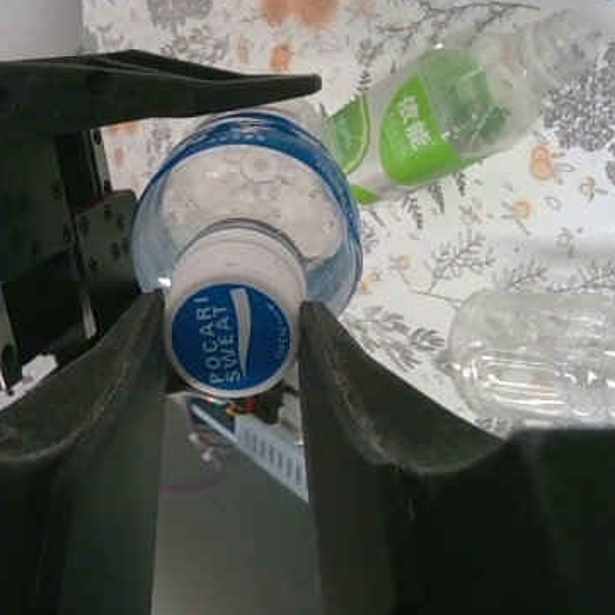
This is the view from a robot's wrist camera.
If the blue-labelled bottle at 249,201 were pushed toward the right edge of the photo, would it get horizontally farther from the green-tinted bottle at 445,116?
No.

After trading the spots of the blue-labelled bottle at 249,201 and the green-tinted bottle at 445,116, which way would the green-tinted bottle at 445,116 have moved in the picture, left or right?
Left.

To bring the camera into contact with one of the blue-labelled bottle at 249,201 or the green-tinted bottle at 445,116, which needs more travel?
The green-tinted bottle.

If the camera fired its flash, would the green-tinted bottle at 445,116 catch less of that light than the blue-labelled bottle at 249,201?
Yes.

